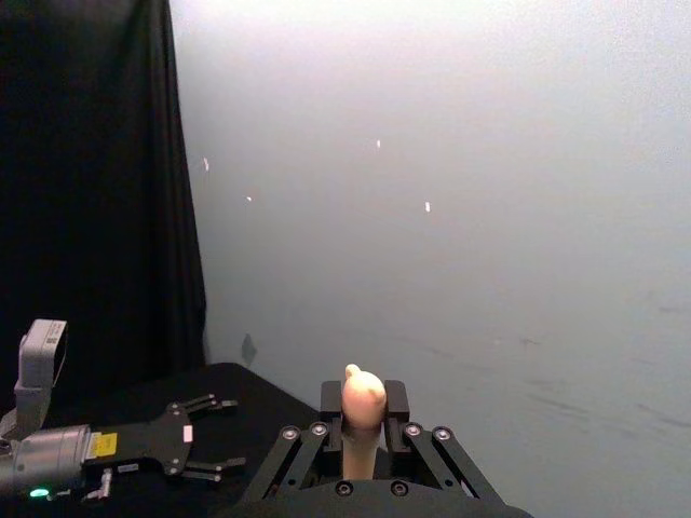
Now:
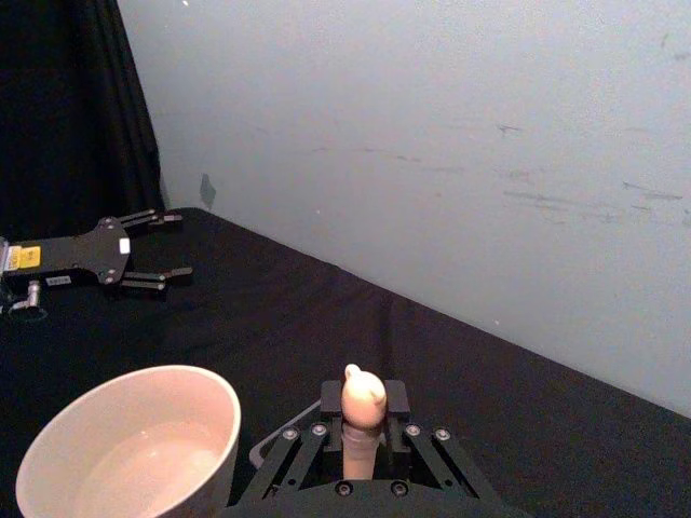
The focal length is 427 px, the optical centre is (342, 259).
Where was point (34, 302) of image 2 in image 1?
[106, 492]
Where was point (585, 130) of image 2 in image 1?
[598, 354]
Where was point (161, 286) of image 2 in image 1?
[217, 478]
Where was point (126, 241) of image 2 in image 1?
[189, 428]
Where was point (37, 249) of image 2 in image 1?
[114, 436]
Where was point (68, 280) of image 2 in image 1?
[136, 467]
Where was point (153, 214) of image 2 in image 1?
[213, 398]
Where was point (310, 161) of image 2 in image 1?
[349, 340]
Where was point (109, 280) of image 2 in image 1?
[173, 470]
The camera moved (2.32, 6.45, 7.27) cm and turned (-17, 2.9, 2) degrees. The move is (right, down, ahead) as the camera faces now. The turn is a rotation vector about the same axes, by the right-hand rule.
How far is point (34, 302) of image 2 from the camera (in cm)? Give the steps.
Same point in image 1: (106, 492)
Lens distortion: small
With the camera's turn undone = (106, 492) rotated by (17, -2.9, -2) degrees = (110, 358)
Parallax in x = 110 − 34 = 76 px
Pixels from centre = 110 − 342 = -232 px
Depth = (focal length × move right − pixels from centre × move ahead) / parallax = (427 × 2.32 − (-232) × 7.27) / 76 = (990.64 − (-1686.64)) / 76 = 2677.28 / 76 = 35.2 cm
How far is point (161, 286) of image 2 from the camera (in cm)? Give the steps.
Same point in image 1: (217, 478)
Lens distortion: small
With the camera's turn undone = (217, 478) rotated by (17, -2.9, -2) degrees = (212, 342)
Parallax in y = 342 − 286 = 56 px
Pixels from centre = 342 − 259 = 83 px
Depth = (focal length × move down − pixels from centre × move ahead) / parallax = (427 × 6.45 − 83 × 7.27) / 56 = (2754.15 − 603.41) / 56 = 2150.74 / 56 = 38.4 cm
